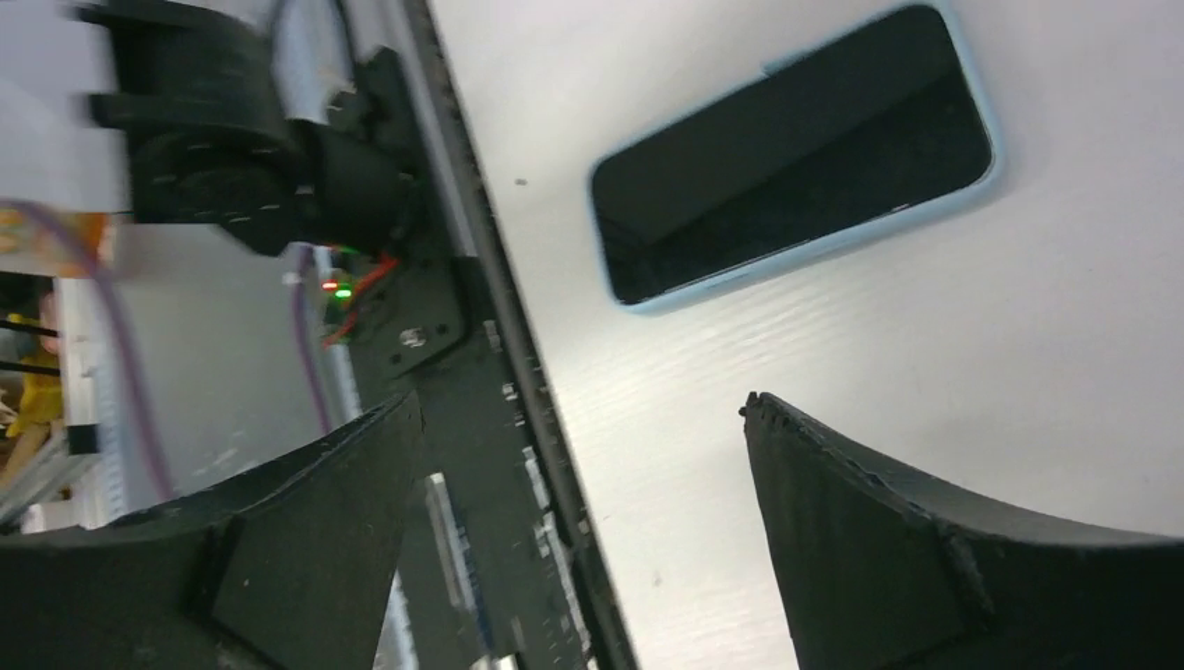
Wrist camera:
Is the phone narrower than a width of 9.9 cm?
Yes
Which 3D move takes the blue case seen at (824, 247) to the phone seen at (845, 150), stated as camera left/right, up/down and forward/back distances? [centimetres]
0.5 cm right; 3.4 cm up; 0.6 cm back
